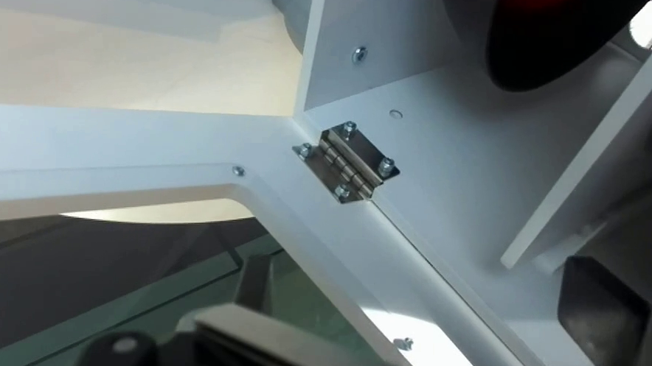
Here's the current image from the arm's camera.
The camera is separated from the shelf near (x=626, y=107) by 16.1 centimeters.
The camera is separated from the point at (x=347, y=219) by 25.9 centimeters.
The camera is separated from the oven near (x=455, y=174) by 28.6 centimeters.
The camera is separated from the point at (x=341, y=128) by 29.0 centimeters.
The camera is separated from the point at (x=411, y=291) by 23.6 centimeters.
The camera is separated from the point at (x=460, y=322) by 23.2 centimeters.
